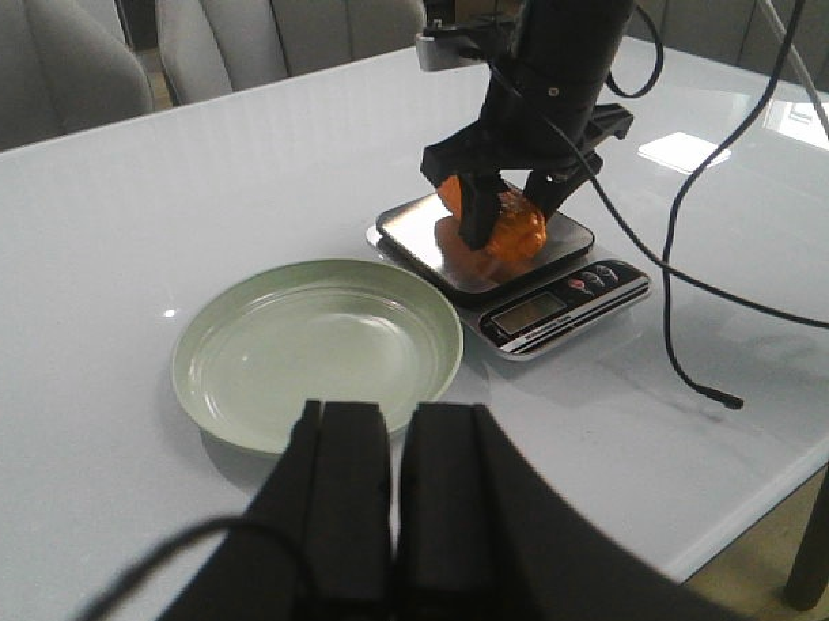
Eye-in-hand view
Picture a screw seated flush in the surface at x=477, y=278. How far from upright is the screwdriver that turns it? 1°.
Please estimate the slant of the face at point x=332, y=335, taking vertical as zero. 89°.
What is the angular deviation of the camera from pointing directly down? 51°.
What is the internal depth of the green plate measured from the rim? 2 cm.
